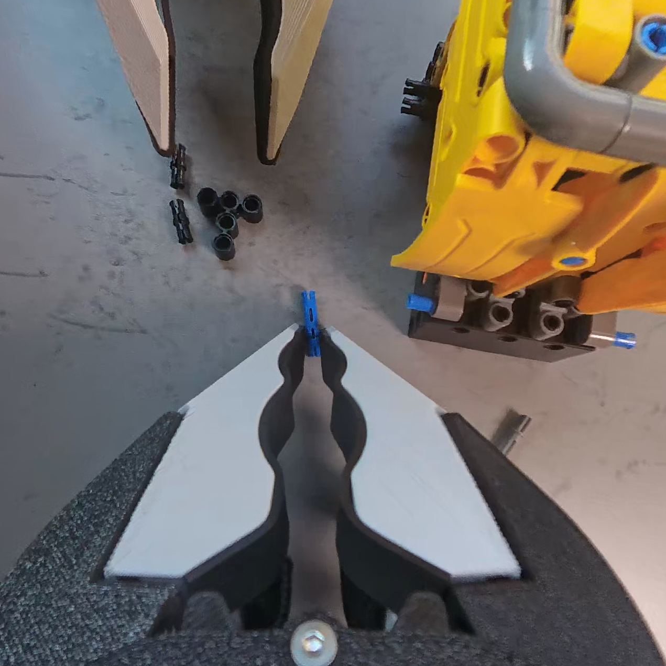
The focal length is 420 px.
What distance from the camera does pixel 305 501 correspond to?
0.467ft

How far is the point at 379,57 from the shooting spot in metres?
0.186

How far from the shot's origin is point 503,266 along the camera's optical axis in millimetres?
102

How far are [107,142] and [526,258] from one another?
0.509 feet

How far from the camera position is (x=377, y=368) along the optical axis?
0.364ft

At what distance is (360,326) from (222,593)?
10.9cm

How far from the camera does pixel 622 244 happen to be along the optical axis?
10.6 cm

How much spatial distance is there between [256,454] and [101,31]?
186 millimetres

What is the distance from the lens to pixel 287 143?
0.173 m

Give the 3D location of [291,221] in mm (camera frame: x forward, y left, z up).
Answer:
(166, 16, 41)

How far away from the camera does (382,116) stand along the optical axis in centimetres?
18.0

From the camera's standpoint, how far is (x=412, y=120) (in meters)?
0.181

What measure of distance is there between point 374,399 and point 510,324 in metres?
0.064

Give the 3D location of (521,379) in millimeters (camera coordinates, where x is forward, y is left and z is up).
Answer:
(162, -71, -19)

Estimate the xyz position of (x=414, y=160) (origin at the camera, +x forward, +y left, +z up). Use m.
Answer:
(0.178, -0.032, 0.068)

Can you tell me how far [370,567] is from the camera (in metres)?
0.069
